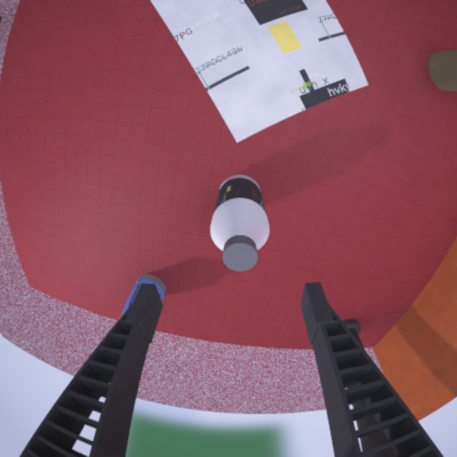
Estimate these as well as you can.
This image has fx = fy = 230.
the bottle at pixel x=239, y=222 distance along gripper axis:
9.8 centimetres.
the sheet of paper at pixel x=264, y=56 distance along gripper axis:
22.6 centimetres.
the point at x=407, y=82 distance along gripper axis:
23.1 centimetres.
